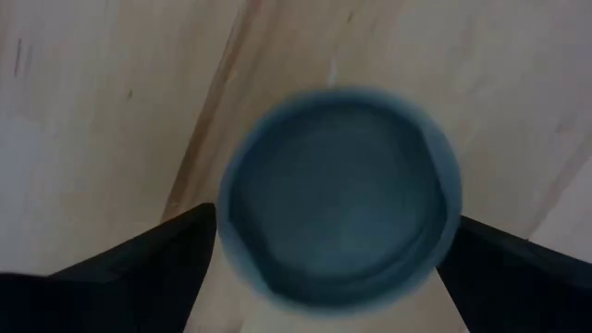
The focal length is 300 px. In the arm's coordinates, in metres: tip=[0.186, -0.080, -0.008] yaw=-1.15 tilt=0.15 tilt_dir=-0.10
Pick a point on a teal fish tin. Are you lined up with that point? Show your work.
Teal fish tin: pixel (340, 194)
Spot straight below the gripper: (325, 221)
Offset right in the image ~ 0.002 m
Offset up in the image ~ 0.016 m
Image right, in the arm's axes = (cos(yaw), sin(yaw)) = (cos(-1.15), sin(-1.15)) = (0.408, -0.913)
Image up, in the arm's axes = (-sin(yaw), cos(yaw)) = (0.913, 0.408)
Move = offset right * image right + offset up * image up = 0.002 * (0.408, -0.913) + 0.016 * (0.913, 0.408) = (0.015, 0.005) m
Target = tip + move = (0.186, -0.080) + (0.015, 0.005) = (0.201, -0.075) m
Length of the move = sqrt(0.015**2 + 0.005**2) = 0.016 m
Lined up (within 0.02 m)? 0.016 < 0.02, so yes
